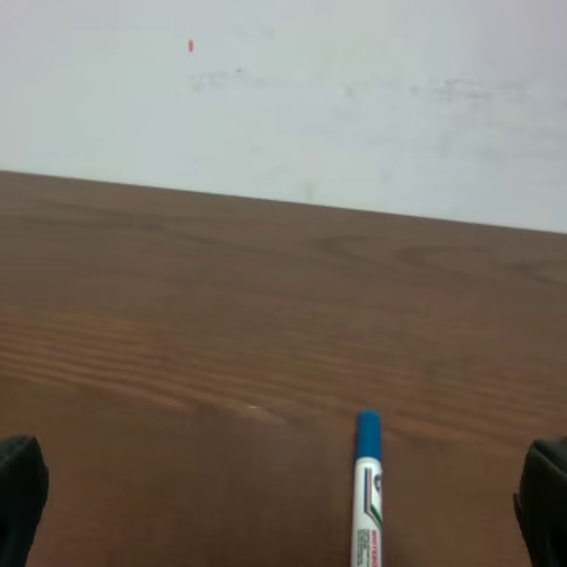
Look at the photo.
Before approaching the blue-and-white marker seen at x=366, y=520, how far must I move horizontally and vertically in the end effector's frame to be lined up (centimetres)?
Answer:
4.4 centimetres right and 14.2 centimetres down.
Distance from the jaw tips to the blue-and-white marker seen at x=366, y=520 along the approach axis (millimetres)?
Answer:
Around 104 millimetres.
